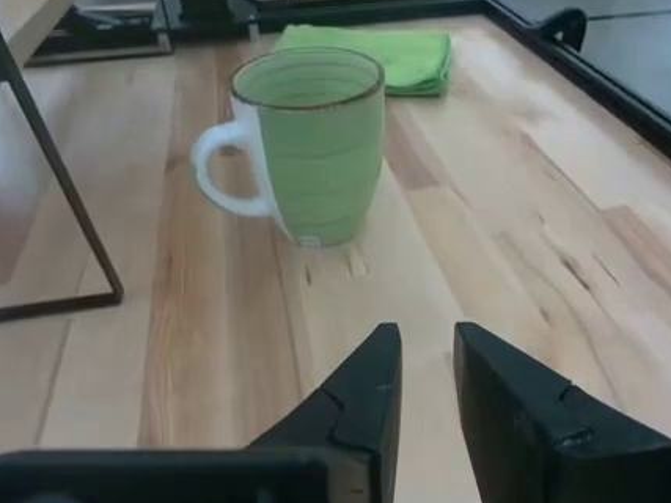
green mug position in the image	(308, 143)
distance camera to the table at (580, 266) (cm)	31.2
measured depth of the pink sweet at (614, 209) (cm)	no pink sweet visible
